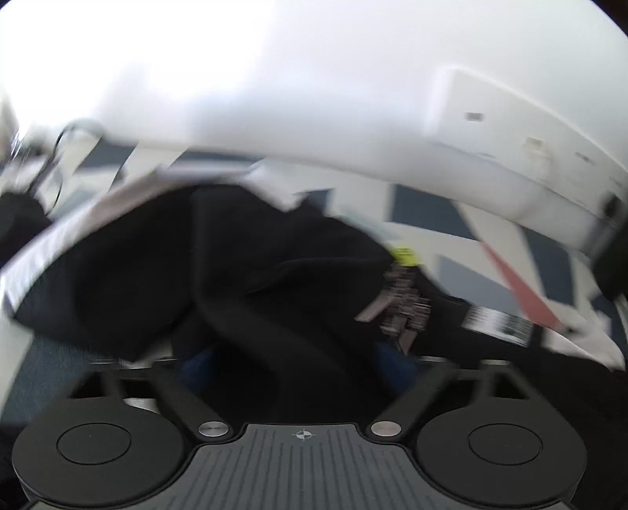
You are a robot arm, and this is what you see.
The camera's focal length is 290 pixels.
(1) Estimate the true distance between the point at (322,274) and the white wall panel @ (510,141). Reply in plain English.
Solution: As the crow flies, the point at (322,274) to the white wall panel @ (510,141) is 32.6 centimeters.
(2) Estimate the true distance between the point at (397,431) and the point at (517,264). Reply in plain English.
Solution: As the crow flies, the point at (397,431) to the point at (517,264) is 33.4 centimeters.
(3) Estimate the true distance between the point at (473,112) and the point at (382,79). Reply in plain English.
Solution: As the crow flies, the point at (473,112) to the point at (382,79) is 11.8 centimeters.
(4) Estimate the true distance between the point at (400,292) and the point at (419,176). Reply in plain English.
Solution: As the crow flies, the point at (400,292) to the point at (419,176) is 25.9 centimeters.
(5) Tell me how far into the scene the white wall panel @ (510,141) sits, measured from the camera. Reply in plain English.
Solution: The picture puts the white wall panel @ (510,141) at a depth of 27.4 centimeters.
